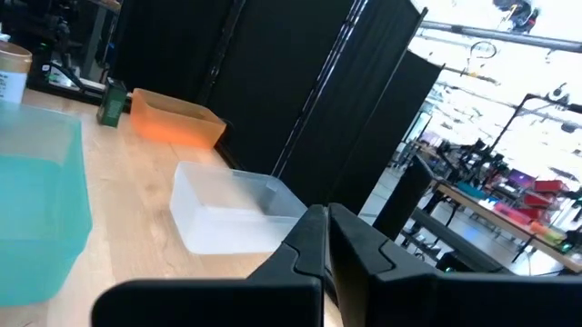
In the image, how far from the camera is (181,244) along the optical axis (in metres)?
0.355

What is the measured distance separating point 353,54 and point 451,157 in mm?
1771

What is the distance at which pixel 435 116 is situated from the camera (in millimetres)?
4053

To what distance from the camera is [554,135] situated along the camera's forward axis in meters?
2.957

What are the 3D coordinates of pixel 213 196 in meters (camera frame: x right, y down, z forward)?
(-0.124, 0.050, 0.457)

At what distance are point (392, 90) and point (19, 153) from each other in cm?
228.3

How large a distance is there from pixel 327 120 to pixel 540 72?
3059mm

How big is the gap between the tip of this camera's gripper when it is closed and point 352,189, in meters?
2.704

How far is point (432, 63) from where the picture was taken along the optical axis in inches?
91.36

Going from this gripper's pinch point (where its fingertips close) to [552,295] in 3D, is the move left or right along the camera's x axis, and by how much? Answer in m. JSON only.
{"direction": "right", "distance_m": 0.021}

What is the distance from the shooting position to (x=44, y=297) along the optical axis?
22.6cm

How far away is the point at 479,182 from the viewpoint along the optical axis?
2.667 meters

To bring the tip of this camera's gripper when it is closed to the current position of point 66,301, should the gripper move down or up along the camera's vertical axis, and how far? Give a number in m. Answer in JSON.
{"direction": "down", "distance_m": 0.092}

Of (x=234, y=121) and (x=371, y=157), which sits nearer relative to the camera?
(x=234, y=121)

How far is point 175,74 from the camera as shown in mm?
1360

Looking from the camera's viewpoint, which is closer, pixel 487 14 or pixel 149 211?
pixel 149 211

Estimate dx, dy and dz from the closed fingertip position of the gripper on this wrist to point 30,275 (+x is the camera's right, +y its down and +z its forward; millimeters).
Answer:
(-199, 62, 100)

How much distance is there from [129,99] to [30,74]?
0.171m

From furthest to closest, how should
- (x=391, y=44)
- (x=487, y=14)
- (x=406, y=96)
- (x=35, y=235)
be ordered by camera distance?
(x=487, y=14)
(x=406, y=96)
(x=391, y=44)
(x=35, y=235)

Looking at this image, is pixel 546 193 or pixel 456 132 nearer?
pixel 546 193

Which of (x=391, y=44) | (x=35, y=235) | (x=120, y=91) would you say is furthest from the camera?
(x=391, y=44)

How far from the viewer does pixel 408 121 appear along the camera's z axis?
2542 mm

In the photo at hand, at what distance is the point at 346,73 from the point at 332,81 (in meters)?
0.097

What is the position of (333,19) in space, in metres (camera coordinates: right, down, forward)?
(0.198, -0.712, 1.436)

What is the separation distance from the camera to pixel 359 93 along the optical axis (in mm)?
1737

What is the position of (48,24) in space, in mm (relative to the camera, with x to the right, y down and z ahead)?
(-440, -252, 524)

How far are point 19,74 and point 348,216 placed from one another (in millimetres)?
496
